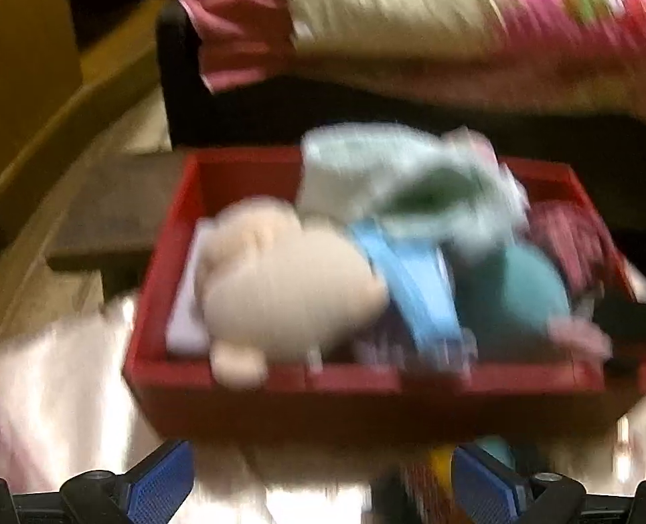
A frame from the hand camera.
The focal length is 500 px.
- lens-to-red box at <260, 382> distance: 21.3 centimetres
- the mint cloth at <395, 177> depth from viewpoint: 24.6 centimetres
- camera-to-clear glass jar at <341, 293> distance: no clear glass jar visible
